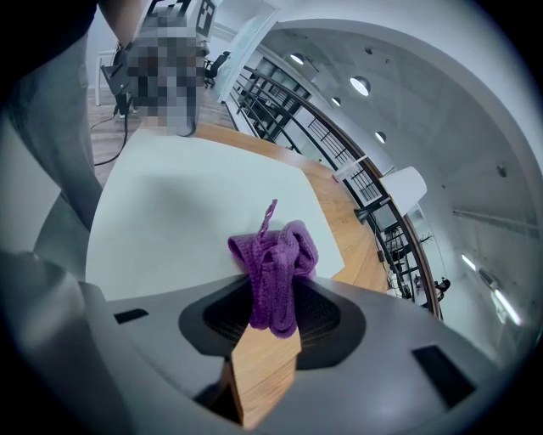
spatial distance the surface at [304, 311] to the surface at [201, 128] (meters): 0.396
spatial distance the surface at [222, 289] to the surface at [170, 218] (meters): 0.079
spatial distance the surface at [346, 186] to the surface at [161, 263] (meters): 1.021
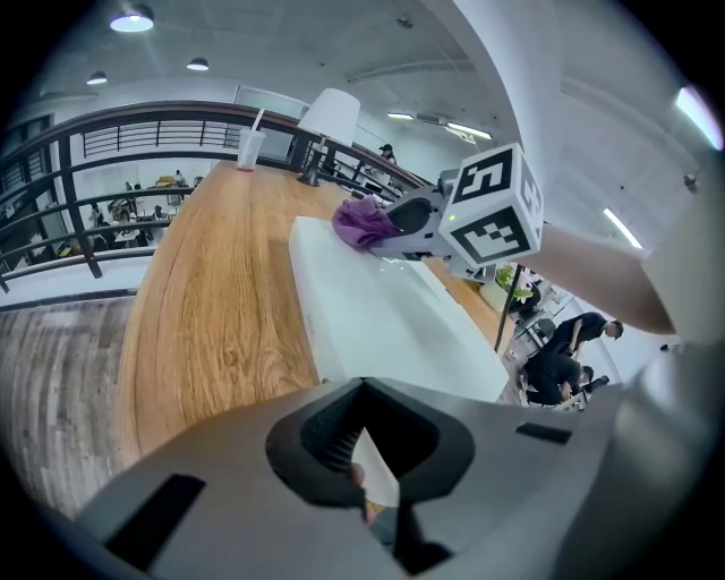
spatial distance the surface at [297, 292] to the surface at [463, 154] (meters): 5.751
spatial distance the surface at [421, 322] to the surface at [330, 242] (meters): 0.147
spatial distance the surface at [508, 216] to the surface at [241, 177] (meters): 0.633
